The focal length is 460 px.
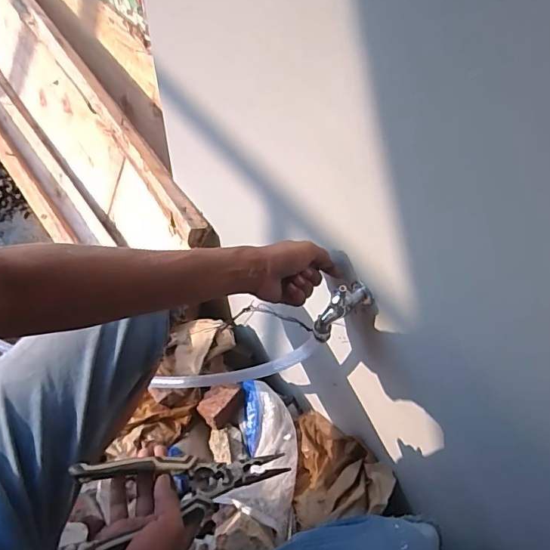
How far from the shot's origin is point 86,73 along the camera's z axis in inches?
44.90

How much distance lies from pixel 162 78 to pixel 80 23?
2.970ft

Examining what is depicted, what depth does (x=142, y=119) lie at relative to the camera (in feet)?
4.276

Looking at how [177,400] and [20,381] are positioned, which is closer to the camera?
[20,381]

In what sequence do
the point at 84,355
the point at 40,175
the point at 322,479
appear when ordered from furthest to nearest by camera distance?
the point at 40,175 > the point at 322,479 > the point at 84,355

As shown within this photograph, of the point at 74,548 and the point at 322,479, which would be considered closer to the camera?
the point at 74,548

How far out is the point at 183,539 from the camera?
0.410 meters

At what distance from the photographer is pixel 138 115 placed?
4.301 feet

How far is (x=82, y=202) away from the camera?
4.116 feet

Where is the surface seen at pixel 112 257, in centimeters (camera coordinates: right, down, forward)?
(-15.0, -1.5, 41.8)

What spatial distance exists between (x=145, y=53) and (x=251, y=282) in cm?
97.9

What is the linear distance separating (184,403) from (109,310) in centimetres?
52.4

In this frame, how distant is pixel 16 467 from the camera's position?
0.449 meters

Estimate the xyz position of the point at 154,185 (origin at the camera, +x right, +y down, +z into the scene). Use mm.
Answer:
(-252, -184, 959)

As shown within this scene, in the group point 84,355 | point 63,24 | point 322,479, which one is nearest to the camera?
point 84,355

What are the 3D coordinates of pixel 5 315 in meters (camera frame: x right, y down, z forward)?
(-0.217, 0.033, 0.364)

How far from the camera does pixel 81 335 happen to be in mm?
525

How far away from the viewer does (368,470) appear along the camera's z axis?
0.789 m

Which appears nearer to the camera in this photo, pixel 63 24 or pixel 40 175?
pixel 40 175

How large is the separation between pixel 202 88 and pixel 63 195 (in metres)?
0.693

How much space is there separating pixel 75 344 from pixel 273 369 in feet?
0.894

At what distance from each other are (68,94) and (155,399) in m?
0.905

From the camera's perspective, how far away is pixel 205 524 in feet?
2.661
